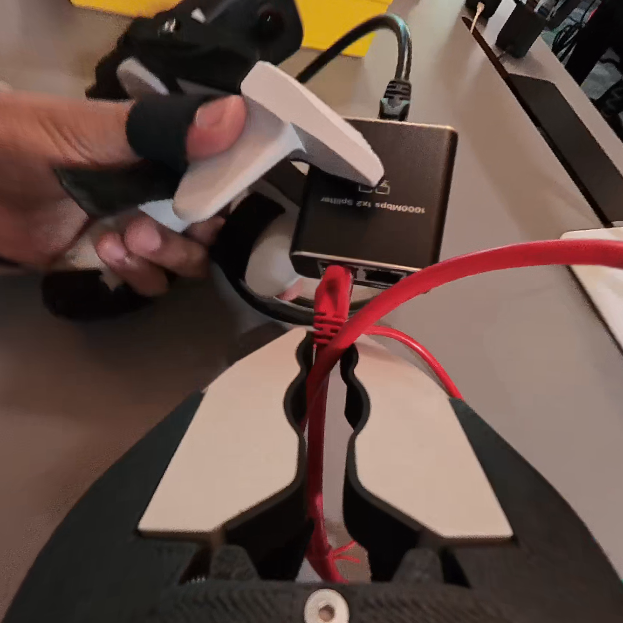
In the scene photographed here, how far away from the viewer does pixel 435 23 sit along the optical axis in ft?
1.784

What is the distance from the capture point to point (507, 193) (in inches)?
15.52

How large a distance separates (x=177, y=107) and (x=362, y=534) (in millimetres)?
143

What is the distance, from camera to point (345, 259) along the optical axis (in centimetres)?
13.5

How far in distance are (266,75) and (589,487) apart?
30.7 centimetres

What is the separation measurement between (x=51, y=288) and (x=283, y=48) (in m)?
0.178

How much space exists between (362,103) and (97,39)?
223mm

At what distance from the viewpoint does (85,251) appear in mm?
177

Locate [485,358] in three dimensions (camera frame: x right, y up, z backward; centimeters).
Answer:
(13.0, -3.7, -27.3)

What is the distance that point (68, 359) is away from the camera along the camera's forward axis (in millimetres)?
191

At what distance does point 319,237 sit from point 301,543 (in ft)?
0.454

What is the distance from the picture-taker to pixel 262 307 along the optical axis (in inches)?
8.48

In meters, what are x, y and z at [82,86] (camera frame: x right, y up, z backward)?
(-0.158, 0.152, -0.290)

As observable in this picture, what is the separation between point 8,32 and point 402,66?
0.931 feet

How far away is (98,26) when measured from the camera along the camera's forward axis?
1.077 feet

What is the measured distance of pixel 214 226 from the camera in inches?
7.60

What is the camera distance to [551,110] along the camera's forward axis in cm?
52.6

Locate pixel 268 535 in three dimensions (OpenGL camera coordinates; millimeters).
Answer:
(-8, -43, -67)
